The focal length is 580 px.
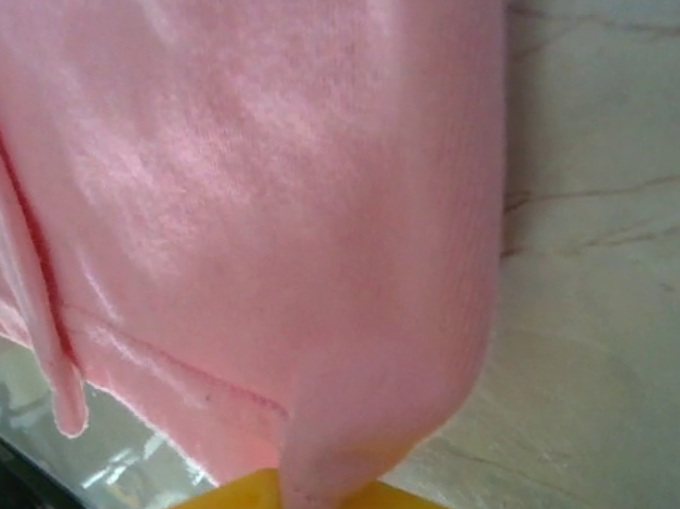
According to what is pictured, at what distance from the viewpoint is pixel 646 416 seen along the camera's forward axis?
6.3 cm

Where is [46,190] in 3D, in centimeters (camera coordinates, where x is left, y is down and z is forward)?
(5.9, -1.3, 11.3)

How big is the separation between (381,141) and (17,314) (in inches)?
5.27

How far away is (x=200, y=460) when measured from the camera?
0.379ft

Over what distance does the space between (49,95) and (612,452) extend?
0.100m

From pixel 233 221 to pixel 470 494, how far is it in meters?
0.054

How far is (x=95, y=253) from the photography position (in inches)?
4.40

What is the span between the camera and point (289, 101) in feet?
0.217

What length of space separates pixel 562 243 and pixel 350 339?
0.031 metres

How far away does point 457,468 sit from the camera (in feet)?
0.283

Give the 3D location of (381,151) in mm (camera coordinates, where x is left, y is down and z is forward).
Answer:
(-4, -11, 62)

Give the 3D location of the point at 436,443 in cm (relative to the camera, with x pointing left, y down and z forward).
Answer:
(-1.4, 2.8, 8.7)

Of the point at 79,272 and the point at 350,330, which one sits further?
the point at 79,272

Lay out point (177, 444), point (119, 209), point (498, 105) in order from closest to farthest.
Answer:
point (498, 105) < point (119, 209) < point (177, 444)

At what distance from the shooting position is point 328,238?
7.3cm

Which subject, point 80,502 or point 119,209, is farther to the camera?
point 80,502

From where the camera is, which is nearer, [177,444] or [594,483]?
[594,483]

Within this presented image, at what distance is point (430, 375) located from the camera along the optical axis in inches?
2.76

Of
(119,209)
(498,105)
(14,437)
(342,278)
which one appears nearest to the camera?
(498,105)

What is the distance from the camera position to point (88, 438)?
221 mm

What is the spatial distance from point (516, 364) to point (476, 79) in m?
0.034

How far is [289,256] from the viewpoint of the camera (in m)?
0.079
